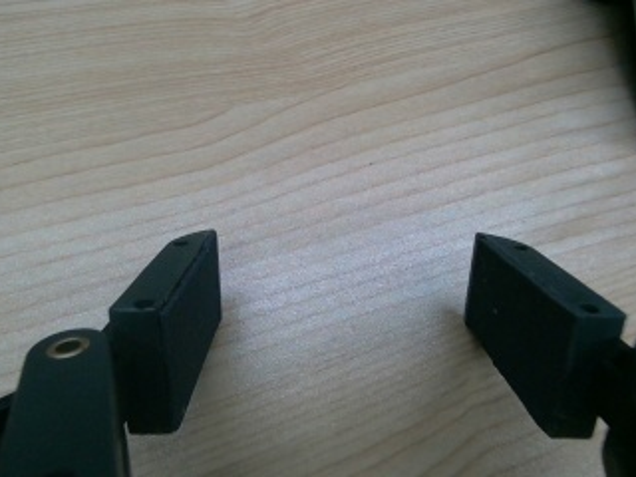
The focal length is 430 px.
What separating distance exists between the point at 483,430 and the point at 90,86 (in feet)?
0.52

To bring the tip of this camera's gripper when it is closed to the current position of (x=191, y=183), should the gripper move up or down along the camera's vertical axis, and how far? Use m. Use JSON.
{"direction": "up", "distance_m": 0.024}

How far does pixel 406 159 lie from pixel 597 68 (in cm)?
8.7

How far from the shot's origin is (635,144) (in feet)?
0.47

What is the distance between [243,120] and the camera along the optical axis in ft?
0.46

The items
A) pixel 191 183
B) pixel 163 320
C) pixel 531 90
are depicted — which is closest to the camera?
pixel 163 320

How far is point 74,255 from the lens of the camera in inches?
4.53

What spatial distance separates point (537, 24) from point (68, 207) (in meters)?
0.18

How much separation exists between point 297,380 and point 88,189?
8.3 cm

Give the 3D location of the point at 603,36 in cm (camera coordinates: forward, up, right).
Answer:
(16.9, 7.8, 11.0)

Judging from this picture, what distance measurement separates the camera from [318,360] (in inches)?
4.12

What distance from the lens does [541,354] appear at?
2.83 inches

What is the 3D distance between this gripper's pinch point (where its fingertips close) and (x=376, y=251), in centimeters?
1.2

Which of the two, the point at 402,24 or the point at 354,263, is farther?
the point at 402,24

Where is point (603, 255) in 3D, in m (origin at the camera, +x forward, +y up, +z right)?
(0.121, -0.005, 0.079)

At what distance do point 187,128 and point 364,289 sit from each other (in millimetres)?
77

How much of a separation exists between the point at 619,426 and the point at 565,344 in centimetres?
1.3

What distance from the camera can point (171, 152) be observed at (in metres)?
0.13

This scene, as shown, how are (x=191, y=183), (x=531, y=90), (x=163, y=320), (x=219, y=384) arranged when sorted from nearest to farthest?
(x=163, y=320), (x=219, y=384), (x=191, y=183), (x=531, y=90)

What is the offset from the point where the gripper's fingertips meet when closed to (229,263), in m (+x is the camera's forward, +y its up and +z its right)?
(0.002, 0.001, -0.030)

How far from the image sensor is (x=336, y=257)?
0.12 meters

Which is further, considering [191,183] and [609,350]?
[191,183]

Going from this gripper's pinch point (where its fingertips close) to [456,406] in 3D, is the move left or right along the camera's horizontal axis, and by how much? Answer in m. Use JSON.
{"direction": "right", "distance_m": 0.026}

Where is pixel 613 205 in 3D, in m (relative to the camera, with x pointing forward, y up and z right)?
(0.129, 0.010, 0.087)

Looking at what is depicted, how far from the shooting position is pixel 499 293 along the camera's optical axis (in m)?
0.08

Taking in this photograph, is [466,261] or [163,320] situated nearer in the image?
[163,320]

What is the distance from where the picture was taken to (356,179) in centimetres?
13.1
